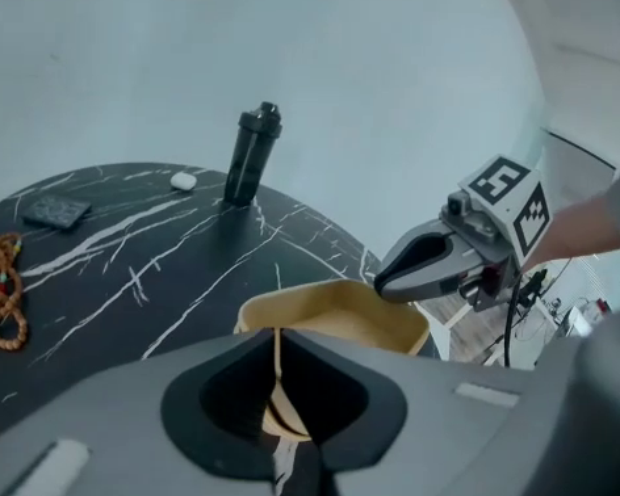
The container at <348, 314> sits 23.8 cm from the camera.
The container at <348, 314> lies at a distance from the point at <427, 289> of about 9.5 cm.
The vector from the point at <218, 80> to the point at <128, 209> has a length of 57.9 cm.
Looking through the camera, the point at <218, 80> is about 49.4 cm away.
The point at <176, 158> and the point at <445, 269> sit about 85.3 cm from each other.
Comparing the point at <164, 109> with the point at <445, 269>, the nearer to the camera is the point at <445, 269>.
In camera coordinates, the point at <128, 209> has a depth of 23.7 cm.
